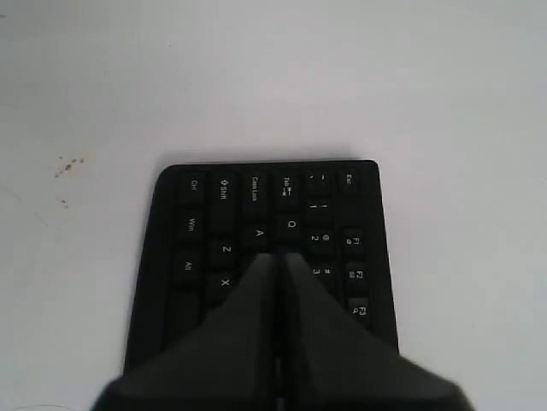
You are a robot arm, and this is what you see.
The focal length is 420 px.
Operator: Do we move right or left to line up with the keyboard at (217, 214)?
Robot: Left
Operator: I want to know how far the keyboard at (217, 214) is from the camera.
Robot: About 0.249 meters
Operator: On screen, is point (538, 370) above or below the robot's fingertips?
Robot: Below
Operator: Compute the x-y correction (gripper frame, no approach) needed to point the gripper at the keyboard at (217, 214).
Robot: 0.033 meters left; 0.028 meters down
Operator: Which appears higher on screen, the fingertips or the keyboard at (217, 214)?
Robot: The keyboard at (217, 214)
